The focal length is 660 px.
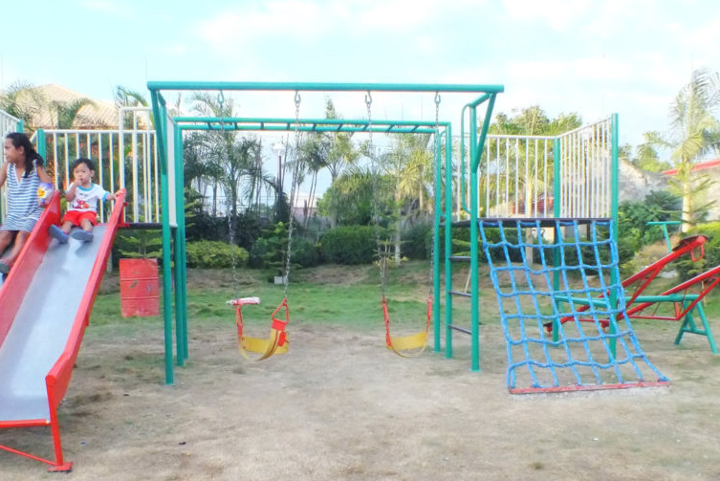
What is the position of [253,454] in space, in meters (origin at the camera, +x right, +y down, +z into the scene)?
(-0.61, 1.23, 3.70)

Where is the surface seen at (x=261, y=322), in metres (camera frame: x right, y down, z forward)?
(-1.44, 1.20, 9.47)

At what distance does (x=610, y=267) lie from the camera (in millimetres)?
5958

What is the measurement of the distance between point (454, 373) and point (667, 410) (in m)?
1.83

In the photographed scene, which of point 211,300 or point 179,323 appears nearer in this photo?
point 179,323

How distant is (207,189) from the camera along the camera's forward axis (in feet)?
58.5

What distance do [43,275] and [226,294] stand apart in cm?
912

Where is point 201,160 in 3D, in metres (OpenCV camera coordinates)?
(-4.15, -2.09, 17.07)

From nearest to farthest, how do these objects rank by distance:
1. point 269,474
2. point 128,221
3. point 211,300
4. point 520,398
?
point 269,474 < point 520,398 < point 128,221 < point 211,300

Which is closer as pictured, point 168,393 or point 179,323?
point 168,393

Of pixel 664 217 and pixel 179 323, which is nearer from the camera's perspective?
pixel 179 323

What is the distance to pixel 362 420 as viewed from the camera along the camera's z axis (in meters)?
4.42

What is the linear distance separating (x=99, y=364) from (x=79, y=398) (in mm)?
1362

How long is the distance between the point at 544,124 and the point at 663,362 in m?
20.6

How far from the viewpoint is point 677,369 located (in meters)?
6.09

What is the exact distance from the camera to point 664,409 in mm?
4681

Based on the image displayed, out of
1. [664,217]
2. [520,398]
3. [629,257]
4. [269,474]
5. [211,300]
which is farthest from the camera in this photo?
[664,217]

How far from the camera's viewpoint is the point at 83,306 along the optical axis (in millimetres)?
4125

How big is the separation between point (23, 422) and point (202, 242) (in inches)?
541

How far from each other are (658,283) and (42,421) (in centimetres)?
1371

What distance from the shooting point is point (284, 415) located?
14.9 feet

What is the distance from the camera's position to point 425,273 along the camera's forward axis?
16175 millimetres

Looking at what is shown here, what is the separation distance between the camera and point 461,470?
347 cm
